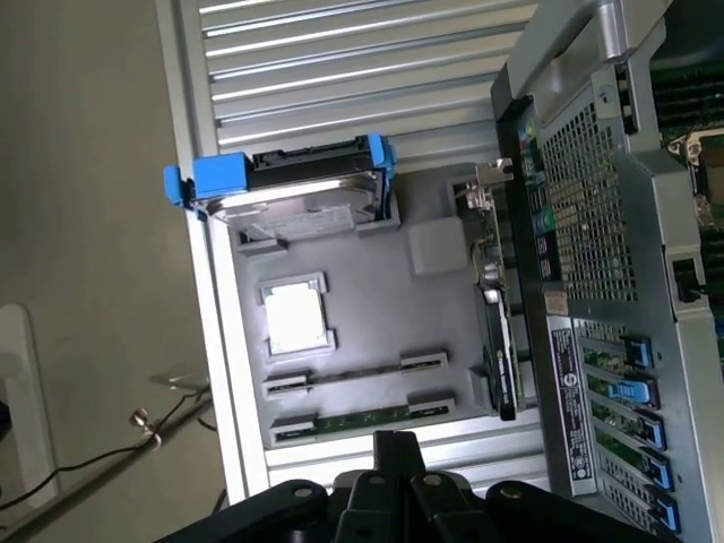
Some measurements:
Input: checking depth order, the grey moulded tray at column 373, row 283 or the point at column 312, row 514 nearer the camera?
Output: The point at column 312, row 514
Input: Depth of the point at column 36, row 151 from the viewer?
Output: 1.266 metres
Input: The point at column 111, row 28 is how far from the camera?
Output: 1.268 metres
